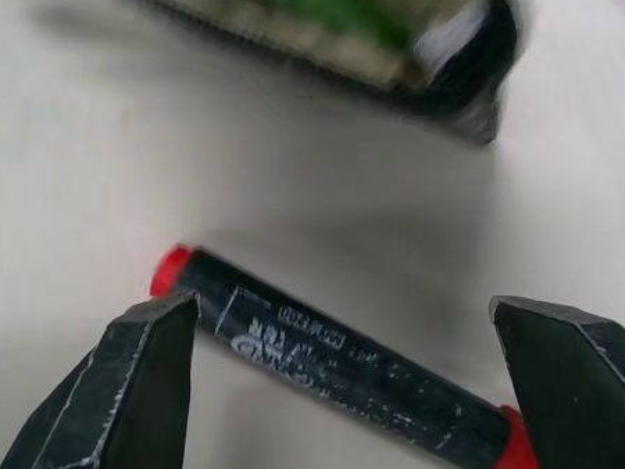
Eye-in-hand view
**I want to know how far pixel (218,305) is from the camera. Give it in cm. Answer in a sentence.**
Relative to the camera, pixel (218,305) sits at a depth of 13.5 cm.

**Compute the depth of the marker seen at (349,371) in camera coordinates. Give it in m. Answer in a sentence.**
From the lens, the marker seen at (349,371) is about 0.136 m away.

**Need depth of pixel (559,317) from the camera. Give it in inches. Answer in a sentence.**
The depth of pixel (559,317) is 3.2 in.

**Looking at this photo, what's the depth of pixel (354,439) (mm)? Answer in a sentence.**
The z-distance from the camera to pixel (354,439) is 142 mm.

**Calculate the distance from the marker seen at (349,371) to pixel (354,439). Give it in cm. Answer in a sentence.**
The distance of the marker seen at (349,371) from pixel (354,439) is about 2.0 cm.

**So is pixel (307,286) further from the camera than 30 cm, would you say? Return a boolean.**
False

